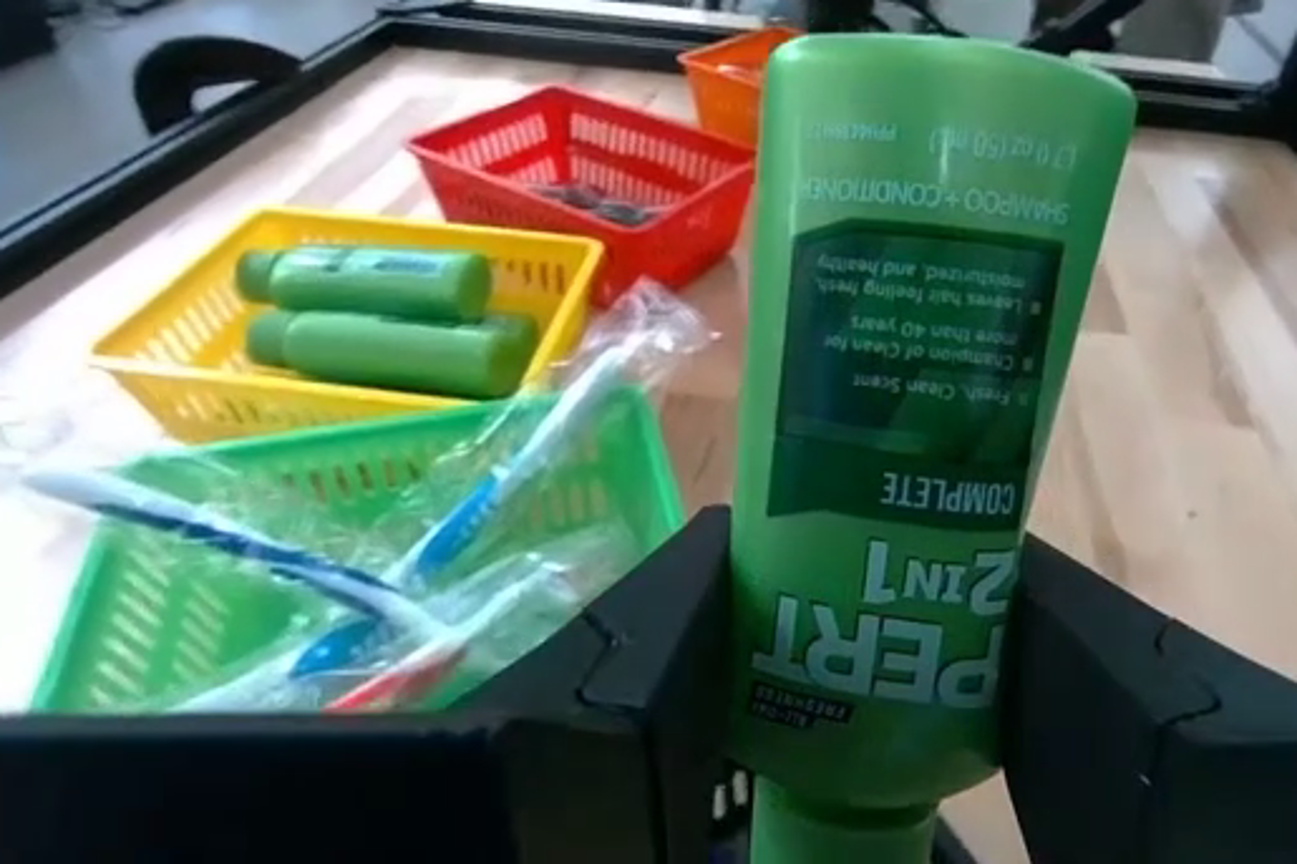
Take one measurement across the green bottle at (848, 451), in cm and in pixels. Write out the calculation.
Physical span: about 3.1 cm
Edges: (737, 443), (1041, 467)
Span in pixels = sqrt((1041 - 737)^2 + (467 - 443)^2) = 305 px
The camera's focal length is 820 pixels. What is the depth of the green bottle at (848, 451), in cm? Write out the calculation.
Distance = focal length * physical span / span in pixels = 820 * 3.1 / 305 = 8.3 cm
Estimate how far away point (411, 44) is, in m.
0.74
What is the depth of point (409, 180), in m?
0.54
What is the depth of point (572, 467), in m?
0.27
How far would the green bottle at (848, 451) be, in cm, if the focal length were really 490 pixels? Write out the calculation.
Distance = focal length * physical span / span in pixels = 490 * 3.1 / 305 = 5.0 cm
